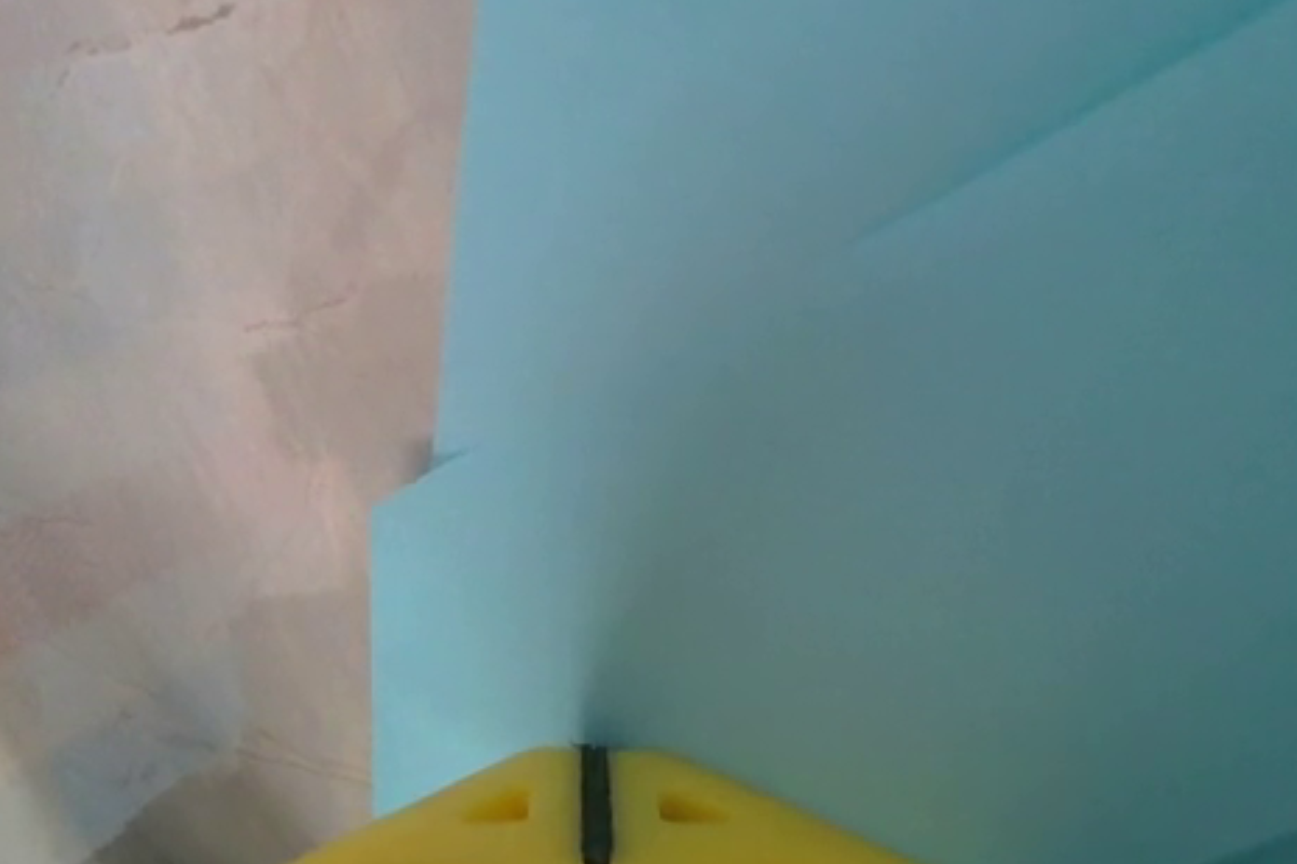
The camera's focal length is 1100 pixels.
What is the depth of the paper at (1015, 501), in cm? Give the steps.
Real span ≈ 4.1 cm
Edges: (872, 241), (1213, 861)
Span in the image = √((1213 − 872)² + (861 − 241)²) = 708 px
Distance from the camera = focal length × real span ÷ span in the image = 1100 × 4.1 ÷ 708 = 6.4 cm
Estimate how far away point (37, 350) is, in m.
0.136
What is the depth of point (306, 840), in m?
0.138
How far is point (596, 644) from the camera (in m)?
0.090
